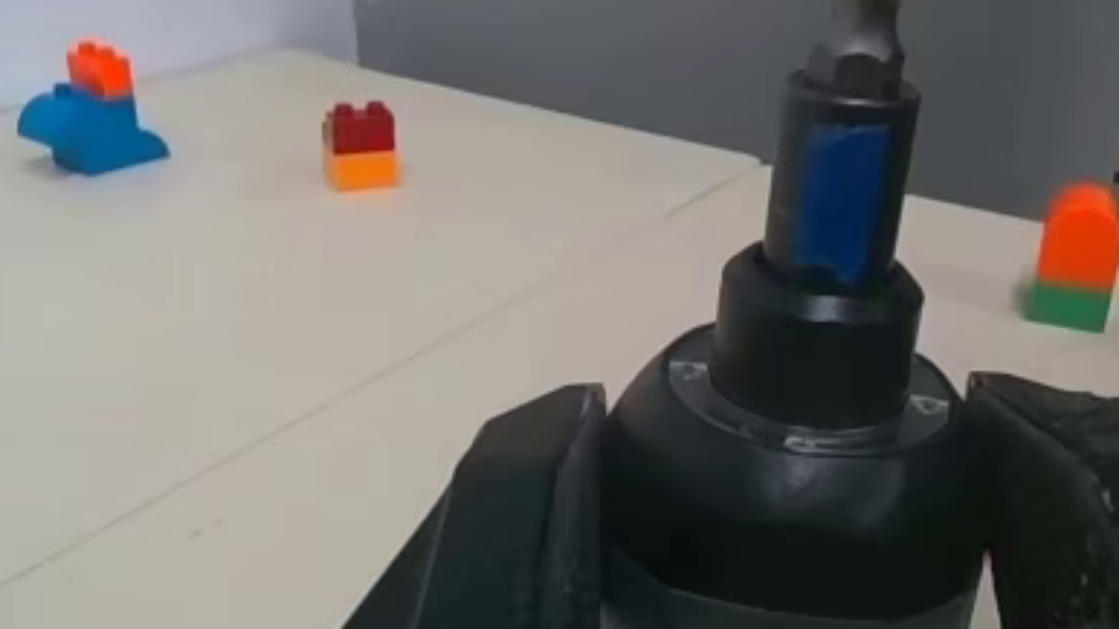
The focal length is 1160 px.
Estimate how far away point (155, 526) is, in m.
0.33
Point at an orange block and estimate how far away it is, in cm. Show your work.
Location: (1082, 239)
Opposite edges: (1073, 288), (1093, 186)
Size in the image = sqrt((1093 - 1073)^2 + (288 - 186)^2) = 104 px
Real size: about 4.4 cm
Distance = focal length * real size / size in the image = 1160 * 4.4 / 104 = 49.1 cm
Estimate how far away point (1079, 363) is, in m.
0.45
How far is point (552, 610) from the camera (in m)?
0.07
